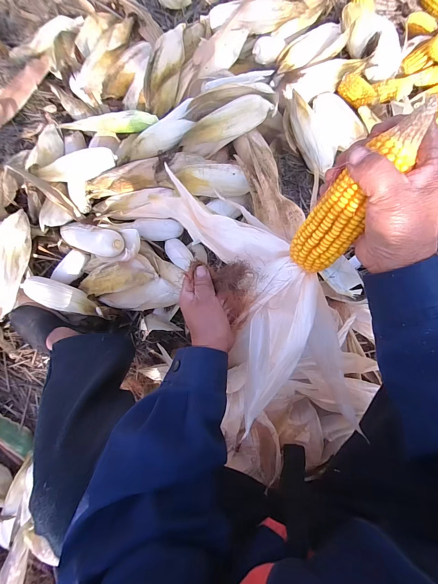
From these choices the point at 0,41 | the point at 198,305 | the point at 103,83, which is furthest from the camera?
the point at 0,41

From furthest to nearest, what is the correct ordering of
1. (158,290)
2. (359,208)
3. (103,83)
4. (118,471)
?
(103,83) → (158,290) → (118,471) → (359,208)

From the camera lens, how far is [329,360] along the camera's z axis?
34.5 cm

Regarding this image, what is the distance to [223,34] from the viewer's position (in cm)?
61.2

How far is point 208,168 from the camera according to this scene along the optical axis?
557mm

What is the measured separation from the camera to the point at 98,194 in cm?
60.9

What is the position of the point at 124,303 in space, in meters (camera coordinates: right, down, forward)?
(-0.207, 0.026, 0.606)

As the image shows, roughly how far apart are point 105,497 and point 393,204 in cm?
35.1

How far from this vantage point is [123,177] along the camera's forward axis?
0.587 m

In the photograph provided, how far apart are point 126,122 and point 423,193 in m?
0.598

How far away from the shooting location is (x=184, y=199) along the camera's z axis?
0.327m

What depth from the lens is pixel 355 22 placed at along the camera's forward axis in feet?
2.064

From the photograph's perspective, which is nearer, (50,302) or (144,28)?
(50,302)

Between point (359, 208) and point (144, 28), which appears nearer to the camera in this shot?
point (359, 208)

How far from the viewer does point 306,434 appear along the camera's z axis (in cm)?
49.0

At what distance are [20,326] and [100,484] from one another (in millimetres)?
485

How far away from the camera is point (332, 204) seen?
9.83 inches

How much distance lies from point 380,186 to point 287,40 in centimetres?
74.6

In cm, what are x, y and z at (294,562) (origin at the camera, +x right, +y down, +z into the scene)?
(6.3, 22.6, 22.9)

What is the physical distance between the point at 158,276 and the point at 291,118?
0.455 m

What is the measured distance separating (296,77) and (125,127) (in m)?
0.390

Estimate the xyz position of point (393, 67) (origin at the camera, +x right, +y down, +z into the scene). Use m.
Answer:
(0.412, -0.530, 0.649)

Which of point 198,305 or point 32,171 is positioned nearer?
point 198,305
